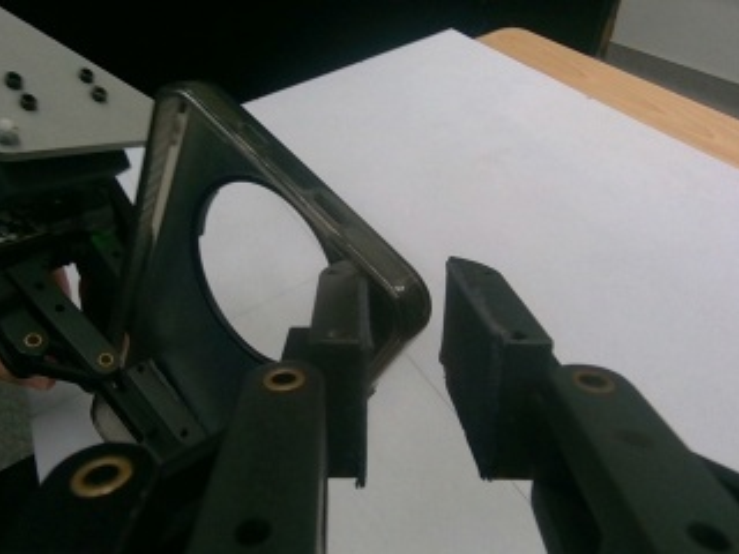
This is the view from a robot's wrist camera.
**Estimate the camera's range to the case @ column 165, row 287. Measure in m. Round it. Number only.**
0.15

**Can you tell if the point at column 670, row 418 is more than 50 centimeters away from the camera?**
No

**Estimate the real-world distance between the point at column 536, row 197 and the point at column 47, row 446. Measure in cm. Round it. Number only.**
35

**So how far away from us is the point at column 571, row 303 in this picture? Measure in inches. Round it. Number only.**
12

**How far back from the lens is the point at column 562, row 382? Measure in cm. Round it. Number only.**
7

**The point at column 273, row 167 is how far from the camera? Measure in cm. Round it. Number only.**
11

